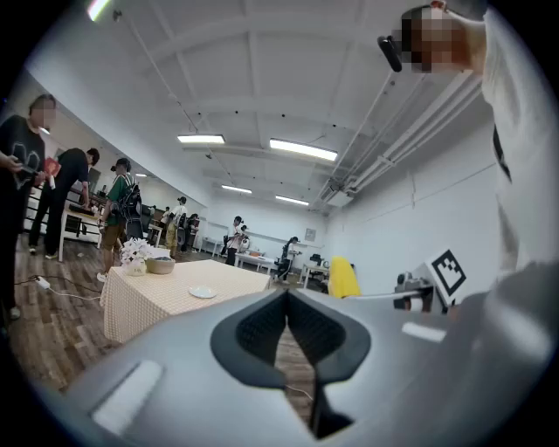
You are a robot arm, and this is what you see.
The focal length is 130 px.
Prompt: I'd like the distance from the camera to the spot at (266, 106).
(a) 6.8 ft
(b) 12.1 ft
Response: (a)

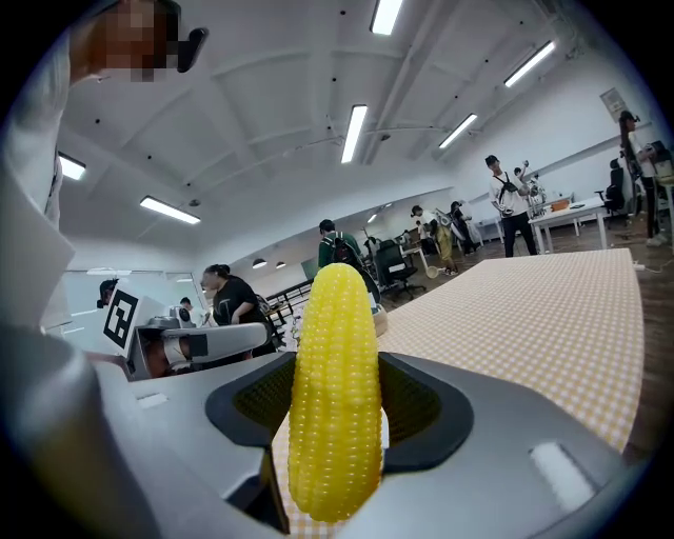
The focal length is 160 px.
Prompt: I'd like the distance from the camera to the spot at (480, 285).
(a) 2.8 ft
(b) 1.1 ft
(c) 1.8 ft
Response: (c)

